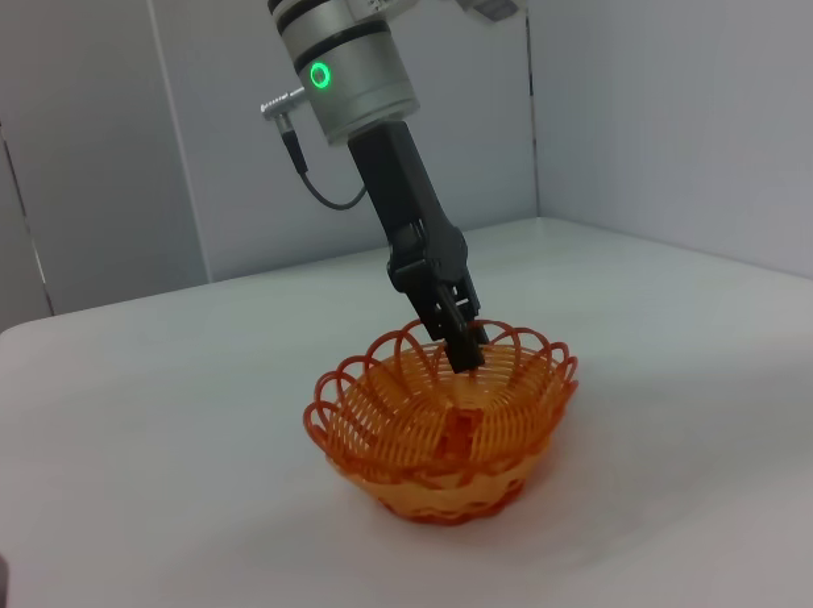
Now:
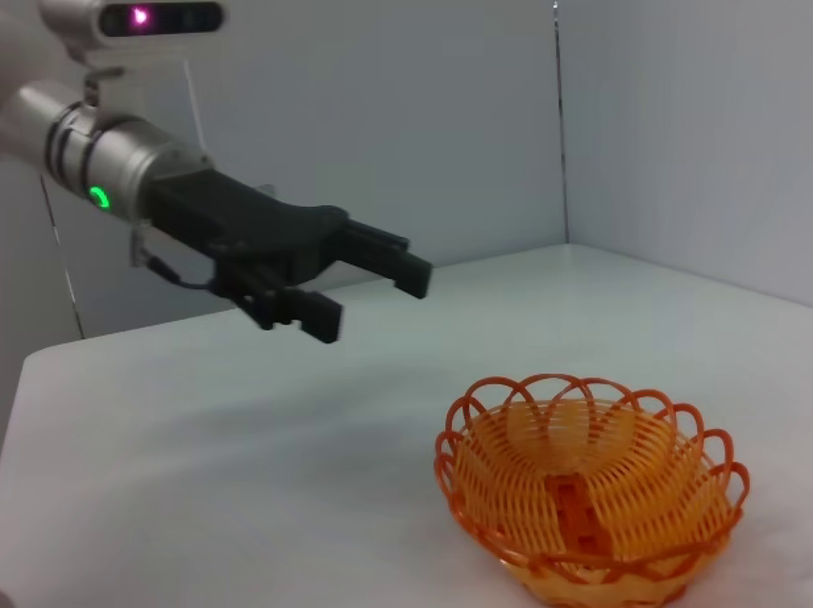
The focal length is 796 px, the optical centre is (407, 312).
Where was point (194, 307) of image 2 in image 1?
[166, 285]
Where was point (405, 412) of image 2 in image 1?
hidden
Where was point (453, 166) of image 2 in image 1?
[425, 140]
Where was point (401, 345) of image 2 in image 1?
[377, 315]
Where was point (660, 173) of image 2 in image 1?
[628, 145]
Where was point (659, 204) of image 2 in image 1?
[627, 176]
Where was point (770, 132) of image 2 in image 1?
[733, 103]
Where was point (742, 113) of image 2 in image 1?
[707, 85]
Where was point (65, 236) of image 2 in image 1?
[33, 214]
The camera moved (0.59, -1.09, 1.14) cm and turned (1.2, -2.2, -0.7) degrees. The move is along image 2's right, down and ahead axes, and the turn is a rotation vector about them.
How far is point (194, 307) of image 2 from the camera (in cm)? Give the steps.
Same point in image 1: (166, 285)
Lens distortion: small
Without the rotation = (166, 285) rotated by (-1.2, 2.2, 0.7) degrees = (199, 299)
Shift in y = 299 − 307 = -8 px, too small to triangulate
Depth ≈ 118.9 cm
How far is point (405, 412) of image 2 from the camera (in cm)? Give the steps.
Same point in image 1: hidden, so can't triangulate
Depth ≈ 52.6 cm
